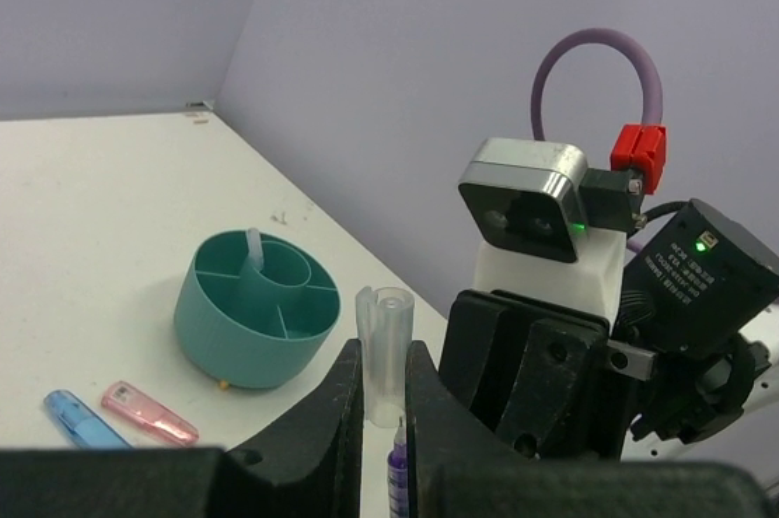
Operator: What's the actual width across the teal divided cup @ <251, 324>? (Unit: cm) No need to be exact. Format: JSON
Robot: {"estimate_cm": 13}
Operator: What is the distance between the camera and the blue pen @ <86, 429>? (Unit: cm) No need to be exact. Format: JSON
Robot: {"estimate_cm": 42}
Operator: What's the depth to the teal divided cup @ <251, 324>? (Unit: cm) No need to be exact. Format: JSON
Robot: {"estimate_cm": 52}
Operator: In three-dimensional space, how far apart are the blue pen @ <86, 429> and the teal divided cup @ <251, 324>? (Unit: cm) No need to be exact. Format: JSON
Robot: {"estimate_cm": 16}
